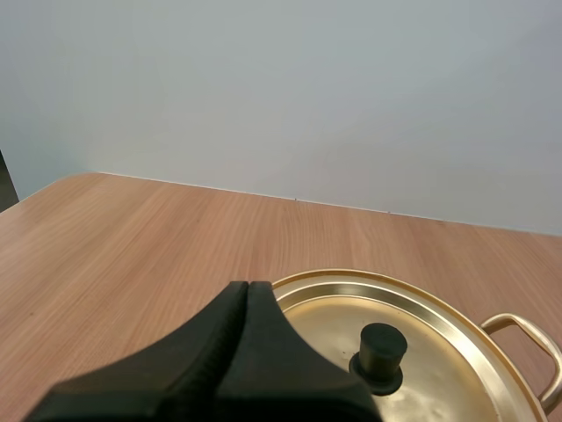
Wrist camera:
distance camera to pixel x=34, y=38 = 416 mm
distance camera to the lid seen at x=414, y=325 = 225 mm
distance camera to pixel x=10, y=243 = 351 mm
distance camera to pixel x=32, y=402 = 218 mm
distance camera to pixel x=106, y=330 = 272 mm
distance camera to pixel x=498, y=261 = 419 mm
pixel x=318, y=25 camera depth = 383 mm
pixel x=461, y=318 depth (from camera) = 221 mm
